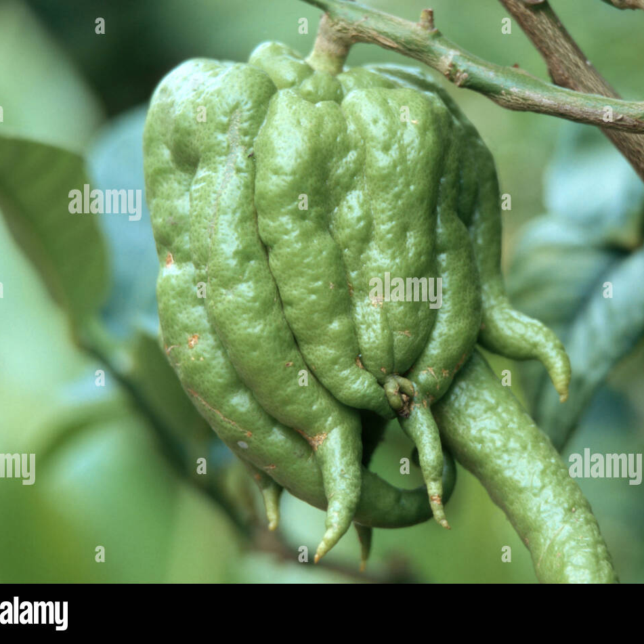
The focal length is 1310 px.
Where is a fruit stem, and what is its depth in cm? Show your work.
Position in the image: (328, 49)
Edge pixels: (327, 15), (330, 73)
Size in the image = sqrt((330 - 327)^2 + (73 - 15)^2) = 58 px
Actual size ≈ 1.5 cm
Depth = focal length * actual size / size in the image = 1310 * 1.5 / 58 = 33.9 cm
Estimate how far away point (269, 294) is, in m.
0.316
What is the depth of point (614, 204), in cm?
45.8
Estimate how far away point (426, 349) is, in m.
0.329
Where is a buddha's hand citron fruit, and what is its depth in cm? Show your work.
Position in the image: (326, 268)
Edge pixels: (267, 43), (397, 525)
Size in the image = sqrt((397 - 267)^2 + (525 - 43)^2) = 499 px
Actual size ≈ 12.3 cm
Depth = focal length * actual size / size in the image = 1310 * 12.3 / 499 = 32.3 cm
